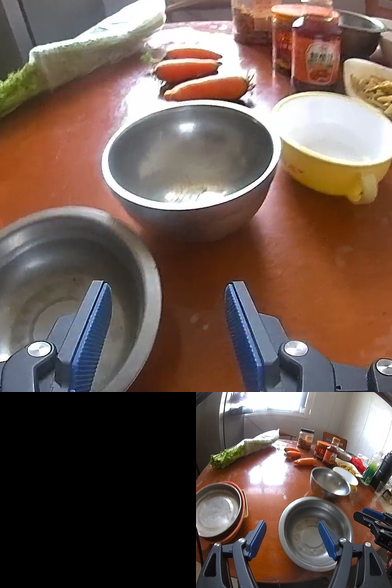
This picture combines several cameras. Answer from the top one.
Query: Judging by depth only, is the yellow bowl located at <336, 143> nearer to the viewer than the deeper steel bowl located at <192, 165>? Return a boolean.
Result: False
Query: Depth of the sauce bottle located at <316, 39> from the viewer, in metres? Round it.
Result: I'd estimate 0.31 m.
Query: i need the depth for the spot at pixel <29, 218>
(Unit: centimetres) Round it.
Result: Its depth is about 20 cm.
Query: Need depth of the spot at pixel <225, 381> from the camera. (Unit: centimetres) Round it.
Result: The spot at pixel <225, 381> sits about 15 cm away.
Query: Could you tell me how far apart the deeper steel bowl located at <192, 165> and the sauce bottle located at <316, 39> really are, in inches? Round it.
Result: I get 9 in.
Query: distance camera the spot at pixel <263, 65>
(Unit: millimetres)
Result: It's about 451 mm away.
